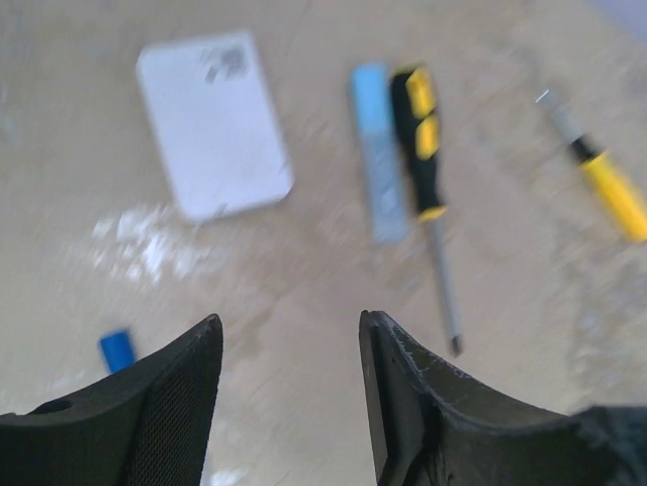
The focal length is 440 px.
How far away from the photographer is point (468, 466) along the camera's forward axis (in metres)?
0.05

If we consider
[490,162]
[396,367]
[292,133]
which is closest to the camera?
[396,367]

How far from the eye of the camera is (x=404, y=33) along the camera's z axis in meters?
0.32

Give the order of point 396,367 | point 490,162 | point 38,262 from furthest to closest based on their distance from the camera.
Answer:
1. point 490,162
2. point 38,262
3. point 396,367

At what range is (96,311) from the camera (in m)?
0.25

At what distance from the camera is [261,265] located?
27.9 cm

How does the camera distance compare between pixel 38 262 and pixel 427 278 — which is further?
pixel 427 278

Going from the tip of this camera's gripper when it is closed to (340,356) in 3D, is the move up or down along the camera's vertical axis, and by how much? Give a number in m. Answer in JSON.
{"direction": "down", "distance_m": 0.050}

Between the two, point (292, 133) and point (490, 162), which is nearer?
point (292, 133)

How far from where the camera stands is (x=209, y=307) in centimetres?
27.0

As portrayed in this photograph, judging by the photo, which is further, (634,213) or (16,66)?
(634,213)

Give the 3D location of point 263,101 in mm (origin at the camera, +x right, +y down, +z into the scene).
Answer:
(-37, -86, 264)

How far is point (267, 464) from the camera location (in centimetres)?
27.1

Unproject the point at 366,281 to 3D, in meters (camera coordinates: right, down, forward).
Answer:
(0.029, 0.026, 0.296)

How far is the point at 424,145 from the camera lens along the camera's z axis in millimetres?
286

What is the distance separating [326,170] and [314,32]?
3.79 inches

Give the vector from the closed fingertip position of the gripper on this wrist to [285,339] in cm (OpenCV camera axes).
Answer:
(-1.6, 3.7, 13.2)

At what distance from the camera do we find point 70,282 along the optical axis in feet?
0.82

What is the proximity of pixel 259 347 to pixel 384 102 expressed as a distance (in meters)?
0.18

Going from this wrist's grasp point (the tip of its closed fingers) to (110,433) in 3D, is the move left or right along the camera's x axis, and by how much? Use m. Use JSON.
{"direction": "left", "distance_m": 0.023}

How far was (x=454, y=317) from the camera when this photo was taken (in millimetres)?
307

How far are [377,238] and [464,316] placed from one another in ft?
0.28

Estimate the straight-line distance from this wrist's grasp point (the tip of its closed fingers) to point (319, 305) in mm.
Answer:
140

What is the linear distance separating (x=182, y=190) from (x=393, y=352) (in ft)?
0.59

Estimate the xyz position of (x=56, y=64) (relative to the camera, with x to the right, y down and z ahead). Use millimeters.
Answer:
(-160, -107, 258)

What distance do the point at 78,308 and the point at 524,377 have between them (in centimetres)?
30.7

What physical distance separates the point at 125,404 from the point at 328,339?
0.714 feet
